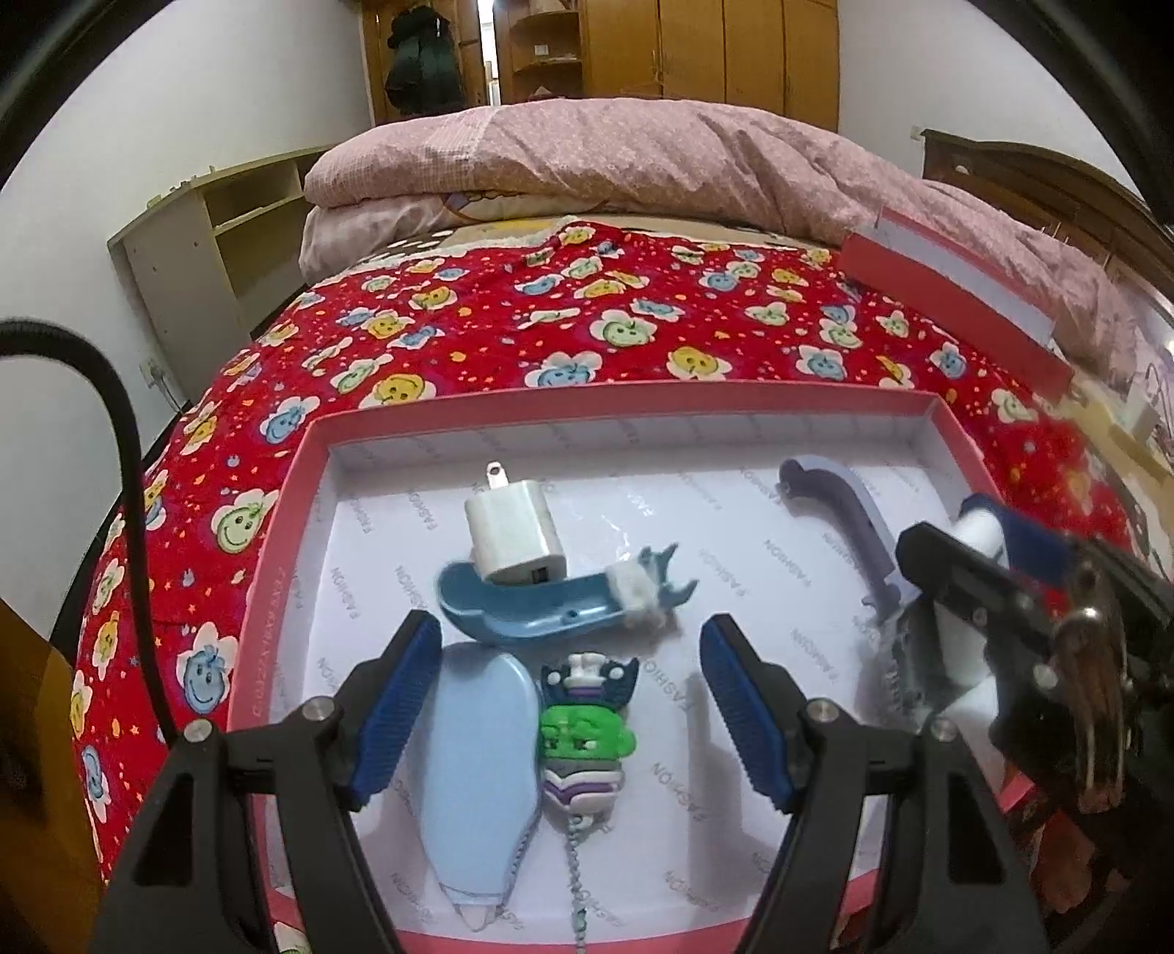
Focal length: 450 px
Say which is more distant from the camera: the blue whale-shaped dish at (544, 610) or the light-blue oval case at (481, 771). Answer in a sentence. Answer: Between the blue whale-shaped dish at (544, 610) and the light-blue oval case at (481, 771), the more distant from the lens is the blue whale-shaped dish.
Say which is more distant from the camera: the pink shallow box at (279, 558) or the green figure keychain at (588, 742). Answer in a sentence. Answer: Between the pink shallow box at (279, 558) and the green figure keychain at (588, 742), the more distant from the lens is the pink shallow box.
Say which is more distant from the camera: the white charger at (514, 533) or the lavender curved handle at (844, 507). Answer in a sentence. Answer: Between the white charger at (514, 533) and the lavender curved handle at (844, 507), the more distant from the lens is the lavender curved handle.
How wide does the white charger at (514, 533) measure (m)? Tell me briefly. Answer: Width-wise, the white charger at (514, 533) comes in at 0.025 m.
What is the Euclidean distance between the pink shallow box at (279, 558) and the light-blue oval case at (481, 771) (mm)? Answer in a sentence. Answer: A straight line from the pink shallow box at (279, 558) to the light-blue oval case at (481, 771) would be 94 mm long.
